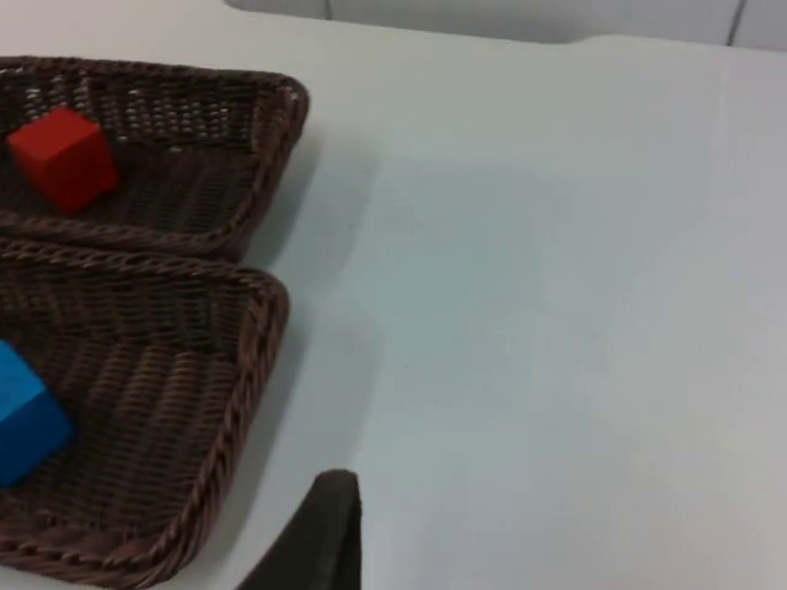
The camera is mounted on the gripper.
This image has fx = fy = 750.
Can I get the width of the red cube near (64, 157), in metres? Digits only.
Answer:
0.067
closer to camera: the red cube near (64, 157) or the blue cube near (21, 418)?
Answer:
blue cube
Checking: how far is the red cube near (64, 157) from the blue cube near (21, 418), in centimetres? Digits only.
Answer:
21.4
